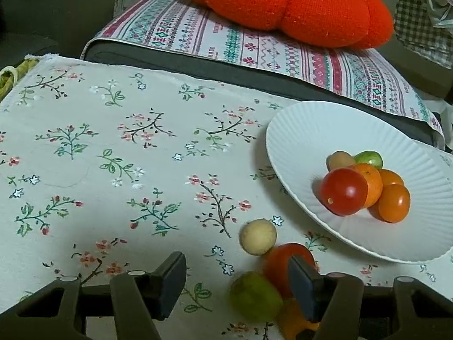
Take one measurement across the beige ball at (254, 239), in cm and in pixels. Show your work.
Actual span: about 2.8 cm
Edges: (241, 246), (276, 228)
Span in pixels = sqrt((276 - 241)^2 + (246 - 228)^2) = 39 px
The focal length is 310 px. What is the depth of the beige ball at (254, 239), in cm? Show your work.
Distance from the camera = focal length * actual span / span in pixels = 310 * 2.8 / 39 = 22.3 cm
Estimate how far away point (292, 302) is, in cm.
18.3
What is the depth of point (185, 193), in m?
0.247
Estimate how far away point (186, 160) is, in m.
0.274
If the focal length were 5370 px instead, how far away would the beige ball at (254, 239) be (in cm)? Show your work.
Distance from the camera = focal length * actual span / span in pixels = 5370 * 2.8 / 39 = 385.5 cm
